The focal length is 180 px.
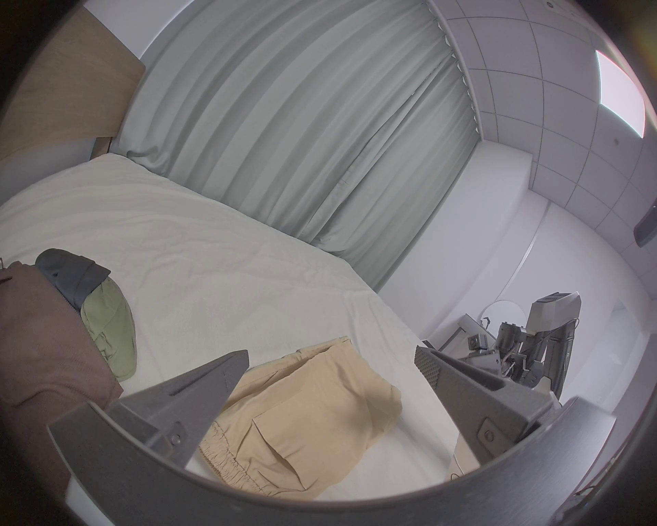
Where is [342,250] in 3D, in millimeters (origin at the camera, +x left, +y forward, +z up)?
(-136, 1645, 120)

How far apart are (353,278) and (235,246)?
0.94 metres

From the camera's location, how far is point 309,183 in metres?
1.18

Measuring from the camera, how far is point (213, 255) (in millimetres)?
488

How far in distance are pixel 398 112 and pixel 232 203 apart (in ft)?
4.62

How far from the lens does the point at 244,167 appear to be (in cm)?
91.9

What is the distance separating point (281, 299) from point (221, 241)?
1.036 ft

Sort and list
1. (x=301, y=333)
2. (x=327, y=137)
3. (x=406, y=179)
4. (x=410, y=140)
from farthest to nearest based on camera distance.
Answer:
(x=406, y=179), (x=410, y=140), (x=327, y=137), (x=301, y=333)

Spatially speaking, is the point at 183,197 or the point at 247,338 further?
the point at 183,197

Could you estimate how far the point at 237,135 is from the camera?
77.5 centimetres

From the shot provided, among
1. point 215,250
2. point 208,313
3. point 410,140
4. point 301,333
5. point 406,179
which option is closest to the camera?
point 208,313

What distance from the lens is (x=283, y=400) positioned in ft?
0.77

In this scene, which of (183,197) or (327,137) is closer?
(183,197)

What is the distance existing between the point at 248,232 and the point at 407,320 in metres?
2.02

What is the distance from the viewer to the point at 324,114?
0.92m

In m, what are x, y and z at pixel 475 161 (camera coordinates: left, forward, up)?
(-1.990, 1.743, 1.381)

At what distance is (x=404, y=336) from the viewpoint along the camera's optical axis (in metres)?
0.92

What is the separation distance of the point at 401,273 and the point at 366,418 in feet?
6.74

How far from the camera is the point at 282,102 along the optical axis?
78.6cm

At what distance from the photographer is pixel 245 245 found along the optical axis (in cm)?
70.1

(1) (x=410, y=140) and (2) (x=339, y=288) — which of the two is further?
(1) (x=410, y=140)

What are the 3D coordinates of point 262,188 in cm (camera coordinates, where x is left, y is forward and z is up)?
(41.6, 103.7, 47.4)

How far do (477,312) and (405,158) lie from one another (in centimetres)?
209.5
